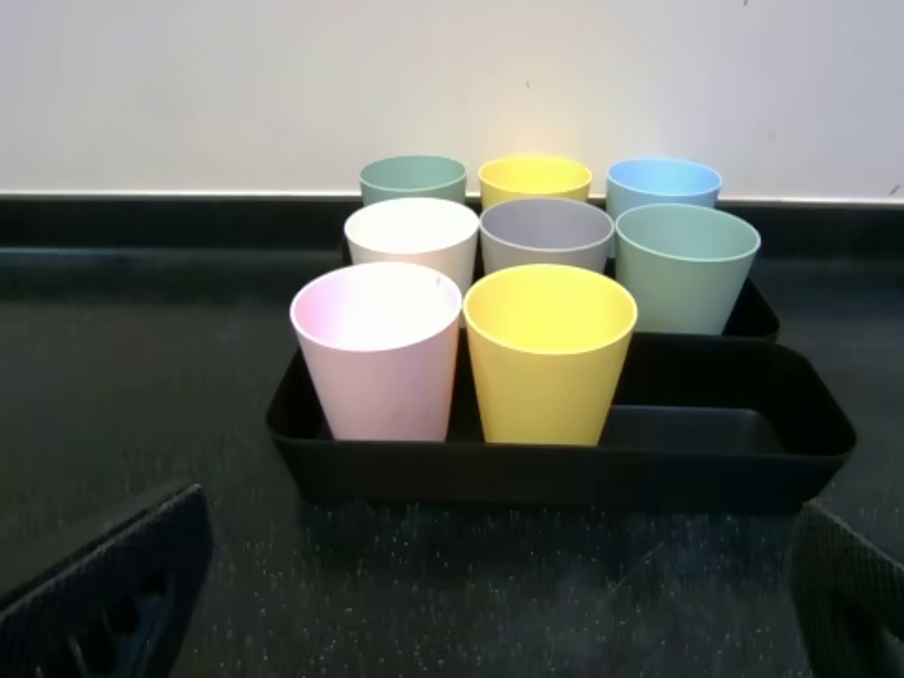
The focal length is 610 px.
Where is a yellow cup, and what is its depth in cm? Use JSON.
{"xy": [548, 313], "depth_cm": 30.9}
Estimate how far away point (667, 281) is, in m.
0.334
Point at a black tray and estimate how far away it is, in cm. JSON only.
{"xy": [729, 435], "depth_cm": 32.9}
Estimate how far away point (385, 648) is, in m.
0.233
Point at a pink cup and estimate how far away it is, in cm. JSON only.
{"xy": [377, 309], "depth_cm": 30.7}
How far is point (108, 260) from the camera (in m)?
0.512
